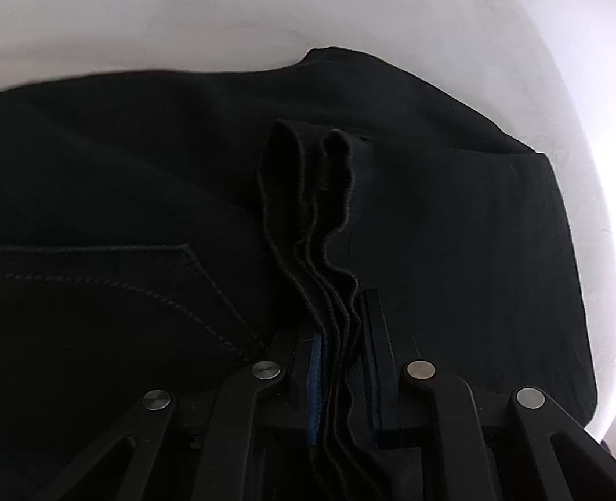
Q1. Please compare the spot at pixel <170, 150> and the spot at pixel <372, 7> and say which is nearer to the camera.
A1. The spot at pixel <170, 150>

Q2. Which has the lower depth value, the spot at pixel <156, 317> or the spot at pixel <196, 30>?
A2. The spot at pixel <156, 317>

Q3. Say the depth of the spot at pixel <71, 169>. (in cm)
A3. Approx. 11.0 cm

Q4. How far into the scene is the spot at pixel <71, 209>, counting from the camera in cm?
A4. Approx. 10.5 cm

Q5. What distance is the spot at pixel <129, 366> from the camera at in cm?
A5. Approx. 10.0 cm

